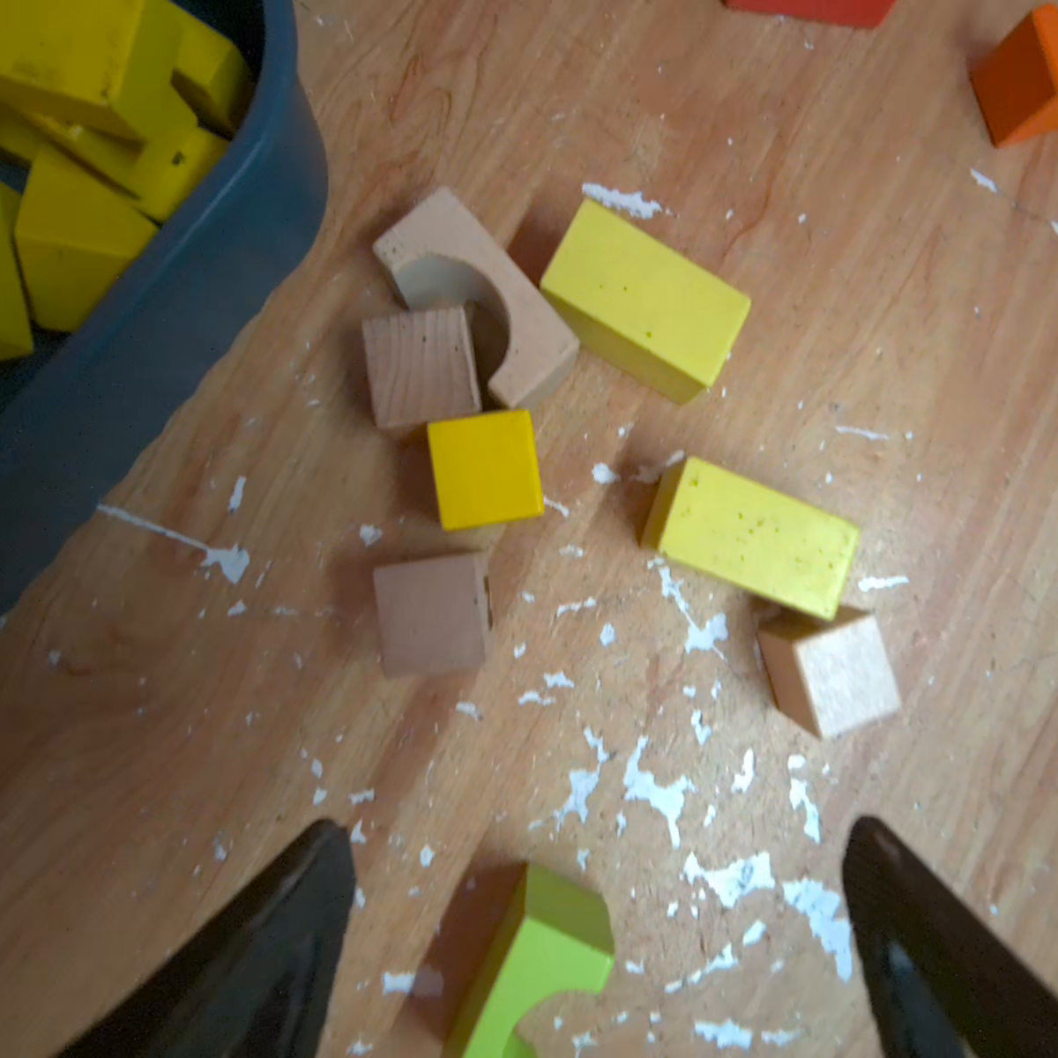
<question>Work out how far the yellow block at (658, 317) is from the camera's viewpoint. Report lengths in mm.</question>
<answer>around 177 mm</answer>
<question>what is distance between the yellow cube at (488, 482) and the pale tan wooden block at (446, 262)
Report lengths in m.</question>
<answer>around 0.06 m</answer>
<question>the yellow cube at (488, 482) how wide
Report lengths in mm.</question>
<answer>around 29 mm</answer>
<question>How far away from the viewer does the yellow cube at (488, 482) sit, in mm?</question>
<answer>around 170 mm</answer>
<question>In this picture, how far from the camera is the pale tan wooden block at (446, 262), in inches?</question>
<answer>around 7 in</answer>
